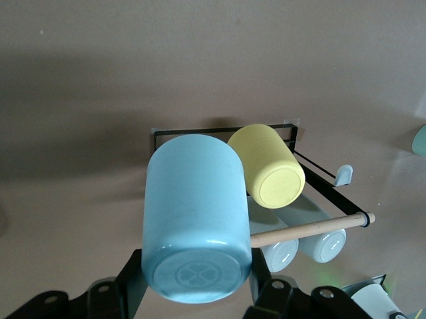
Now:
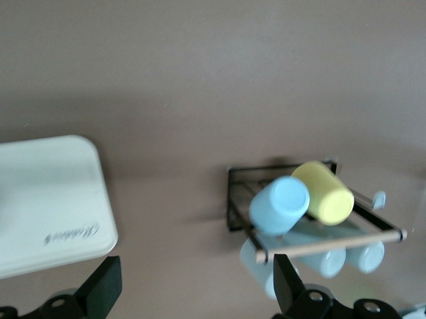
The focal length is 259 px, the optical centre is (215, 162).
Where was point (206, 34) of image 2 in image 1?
out of view
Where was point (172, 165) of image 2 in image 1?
[68, 125]
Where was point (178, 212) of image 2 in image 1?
[88, 189]
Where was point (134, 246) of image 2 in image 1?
[29, 235]
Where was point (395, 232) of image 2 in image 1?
[361, 217]
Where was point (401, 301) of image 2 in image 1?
[358, 276]
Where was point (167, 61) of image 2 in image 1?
out of view
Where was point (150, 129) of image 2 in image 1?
[23, 71]
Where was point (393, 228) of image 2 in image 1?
[358, 210]
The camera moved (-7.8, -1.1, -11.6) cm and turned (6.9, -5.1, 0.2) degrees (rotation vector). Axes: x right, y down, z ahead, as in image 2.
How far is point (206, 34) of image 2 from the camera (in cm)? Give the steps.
In image 1: out of view, so can't triangulate
Depth by eye ≈ 40.2 cm
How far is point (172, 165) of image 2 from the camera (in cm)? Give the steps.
In image 1: (68, 125)
Lens distortion: small
With the camera's turn undone = (68, 125) rotated by (-6.9, 5.1, -0.2) degrees = (98, 158)
Parallax in x = 98 - 172 = -74 px
Pixels from centre = 98 - 215 = -117 px
Depth = (focal length · move right - pixels from centre · move ahead) / parallax = (259 · (-7.8) - (-117) · (-11.6)) / (-74) = (-2020.2 - 1357.2) / (-74) = -3377.4 / (-74) = 45.6 cm
